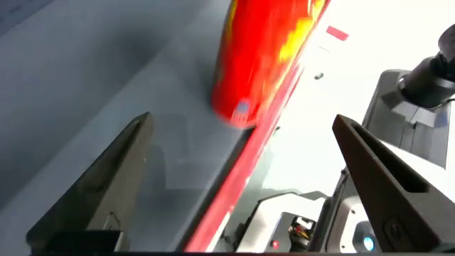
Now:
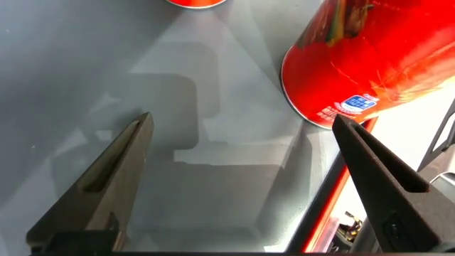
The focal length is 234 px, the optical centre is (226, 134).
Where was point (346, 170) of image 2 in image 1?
[257, 129]
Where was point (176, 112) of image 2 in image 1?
[158, 102]
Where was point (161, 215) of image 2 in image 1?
[149, 156]
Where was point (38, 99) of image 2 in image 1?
[78, 98]
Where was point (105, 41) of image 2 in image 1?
[116, 67]
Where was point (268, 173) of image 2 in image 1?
[211, 132]
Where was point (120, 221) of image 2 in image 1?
on the gripper
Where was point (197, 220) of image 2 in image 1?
[171, 158]
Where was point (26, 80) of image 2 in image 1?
[71, 88]
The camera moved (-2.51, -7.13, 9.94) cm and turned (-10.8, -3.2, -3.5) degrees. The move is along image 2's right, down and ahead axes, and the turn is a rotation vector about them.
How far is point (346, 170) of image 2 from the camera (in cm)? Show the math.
Same point in image 1: (257, 129)
Lens distortion: small
With the camera's turn undone = (257, 129) rotated by (10.8, 3.2, 3.5) degrees = (273, 86)
Disparity in y = 86 - 170 = -84 px
Pixels from centre = 86 - 134 = -48 px
Depth = (focal length * move down - pixels from centre * move ahead) / disparity = (234 * (-7.13) - (-48) * 9.94) / (-84) = (-1668.42 - (-477.12)) / (-84) = -1191.3 / (-84) = 14.2 cm
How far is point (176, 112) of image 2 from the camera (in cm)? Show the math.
Same point in image 1: (158, 102)
Lens distortion: small
With the camera's turn undone = (158, 102) rotated by (10.8, 3.2, 3.5) degrees = (173, 52)
Disparity in y = 52 - 112 = -60 px
Pixels from centre = 52 - 134 = -82 px
Depth = (focal length * move down - pixels from centre * move ahead) / disparity = (234 * (-7.13) - (-82) * 9.94) / (-60) = (-1668.42 - (-815.08)) / (-60) = -853.34 / (-60) = 14.2 cm
